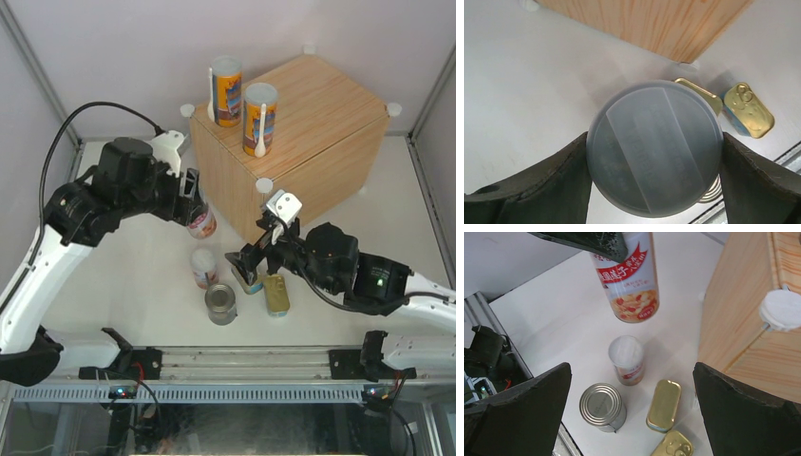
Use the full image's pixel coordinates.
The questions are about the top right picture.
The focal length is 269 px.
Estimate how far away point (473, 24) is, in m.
0.452
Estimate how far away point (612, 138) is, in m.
0.123
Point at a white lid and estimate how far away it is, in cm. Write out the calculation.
Location: (653, 137)
Endpoints: (606, 198), (703, 100)
Apparent size = sqrt((703 - 606)**2 + (198 - 100)**2) = 138 px
Actual size ~ 6.6 cm
Distance = focal length * actual size / apparent size = 269 * 6.6 / 138 = 12.9 cm
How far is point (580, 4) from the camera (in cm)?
39.6
